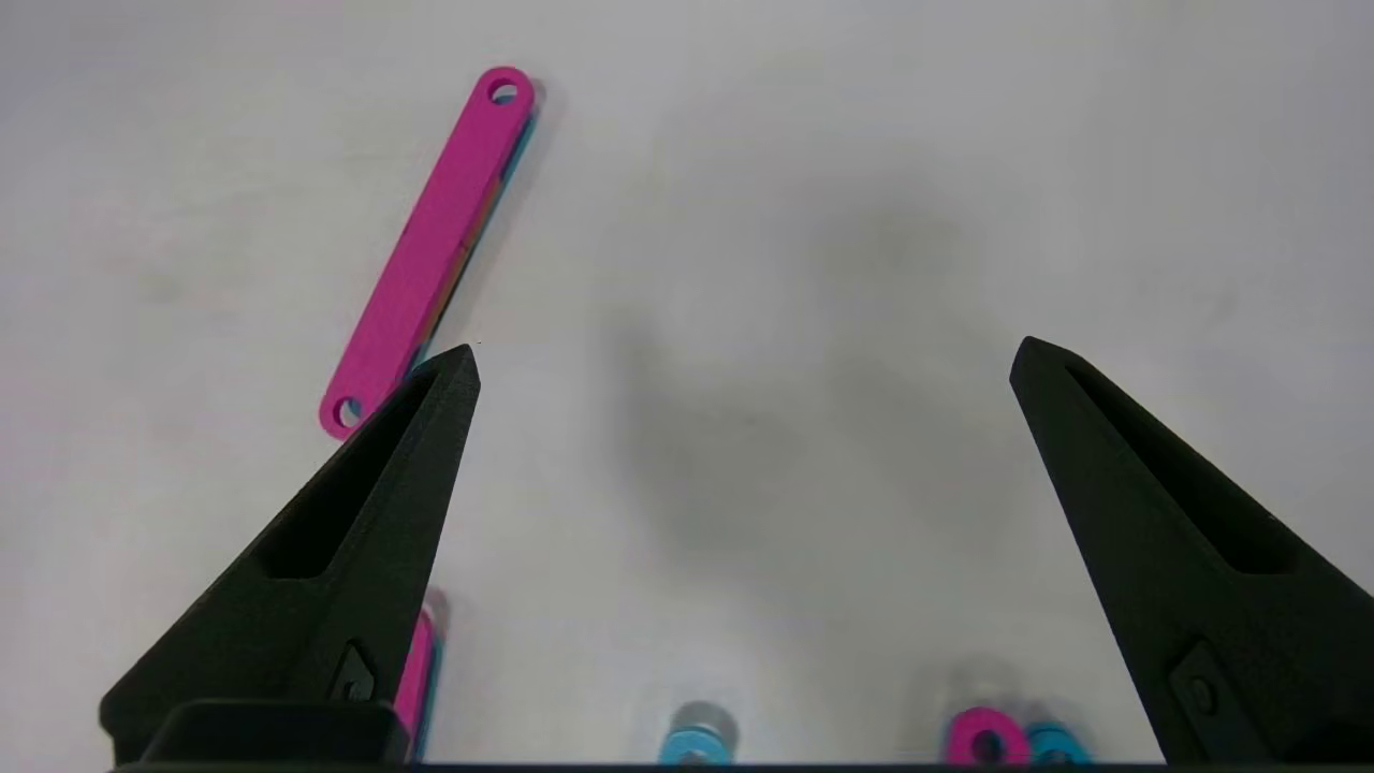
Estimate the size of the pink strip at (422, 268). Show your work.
Actual size ~ 12.9 cm
Edge pixels: (340, 438), (519, 70)
Size in pixels = sqrt((519 - 340)**2 + (438 - 70)**2) = 409 px
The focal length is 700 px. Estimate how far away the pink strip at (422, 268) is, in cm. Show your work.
Depth = focal length * actual size / size in pixels = 700 * 12.9 / 409 = 22.1 cm
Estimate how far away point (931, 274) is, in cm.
21.6
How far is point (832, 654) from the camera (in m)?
0.200
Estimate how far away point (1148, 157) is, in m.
0.214
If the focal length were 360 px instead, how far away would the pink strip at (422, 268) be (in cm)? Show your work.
Depth = focal length * actual size / size in pixels = 360 * 12.9 / 409 = 11.4 cm
